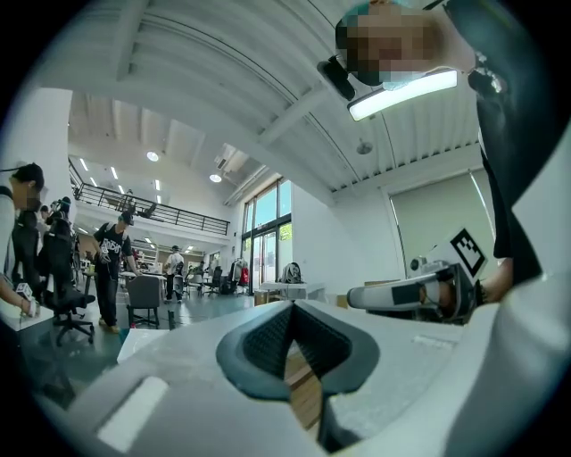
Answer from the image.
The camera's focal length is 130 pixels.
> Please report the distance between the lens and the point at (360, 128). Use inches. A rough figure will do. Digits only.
52
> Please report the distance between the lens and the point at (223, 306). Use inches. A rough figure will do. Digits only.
119
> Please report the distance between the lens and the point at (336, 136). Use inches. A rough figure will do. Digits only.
58
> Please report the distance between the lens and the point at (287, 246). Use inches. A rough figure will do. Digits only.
159
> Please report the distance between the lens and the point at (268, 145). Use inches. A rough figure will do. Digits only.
59
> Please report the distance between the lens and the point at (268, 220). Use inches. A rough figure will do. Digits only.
192
